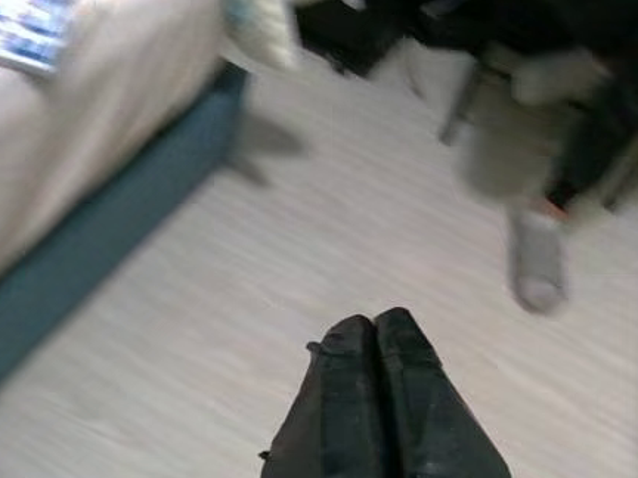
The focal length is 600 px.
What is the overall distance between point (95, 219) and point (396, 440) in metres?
0.812

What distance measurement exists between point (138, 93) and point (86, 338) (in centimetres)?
38.5

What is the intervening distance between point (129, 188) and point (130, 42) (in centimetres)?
22.2

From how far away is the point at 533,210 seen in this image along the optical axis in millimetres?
1229

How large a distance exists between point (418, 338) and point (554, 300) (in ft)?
3.723

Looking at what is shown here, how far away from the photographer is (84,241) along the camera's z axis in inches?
32.41

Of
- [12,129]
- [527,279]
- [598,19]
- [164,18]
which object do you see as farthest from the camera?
[527,279]

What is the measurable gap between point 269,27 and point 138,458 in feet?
2.090

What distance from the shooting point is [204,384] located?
0.892 m

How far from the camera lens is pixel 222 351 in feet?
3.066

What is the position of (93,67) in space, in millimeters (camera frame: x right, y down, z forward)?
(-247, -188, 663)

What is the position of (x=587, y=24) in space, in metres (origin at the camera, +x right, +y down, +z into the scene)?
(0.407, -0.326, 0.933)

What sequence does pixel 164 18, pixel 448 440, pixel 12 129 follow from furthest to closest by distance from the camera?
1. pixel 164 18
2. pixel 12 129
3. pixel 448 440

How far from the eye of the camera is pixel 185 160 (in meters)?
0.990

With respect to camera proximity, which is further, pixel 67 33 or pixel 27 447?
pixel 27 447

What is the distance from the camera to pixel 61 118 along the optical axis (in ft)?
2.118

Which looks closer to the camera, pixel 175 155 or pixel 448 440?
pixel 448 440

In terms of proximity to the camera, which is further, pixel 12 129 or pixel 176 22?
pixel 176 22

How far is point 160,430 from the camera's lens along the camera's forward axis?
2.736ft

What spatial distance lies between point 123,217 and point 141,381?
24.4 cm

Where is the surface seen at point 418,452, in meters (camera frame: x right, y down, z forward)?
(0.011, 0.025, 0.068)

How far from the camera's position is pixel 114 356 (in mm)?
890

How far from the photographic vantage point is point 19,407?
0.816 metres
